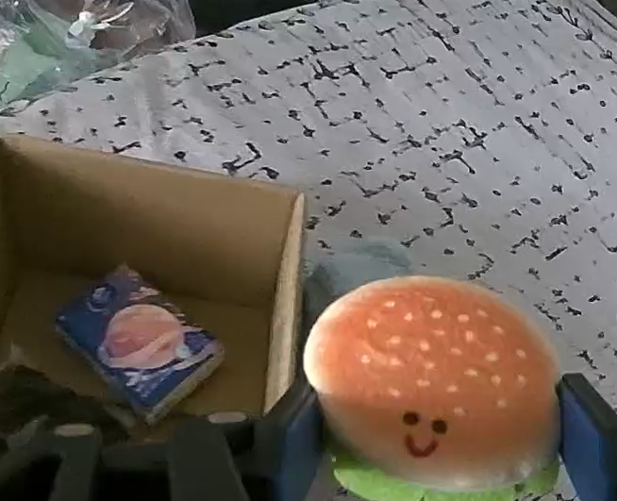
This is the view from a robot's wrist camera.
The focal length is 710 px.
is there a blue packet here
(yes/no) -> yes
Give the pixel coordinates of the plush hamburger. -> (432, 392)
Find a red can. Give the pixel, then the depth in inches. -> I can't spot any red can.
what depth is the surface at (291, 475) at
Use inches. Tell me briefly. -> The depth is 4.1 inches.
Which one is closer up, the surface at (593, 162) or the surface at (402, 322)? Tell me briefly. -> The surface at (402, 322).
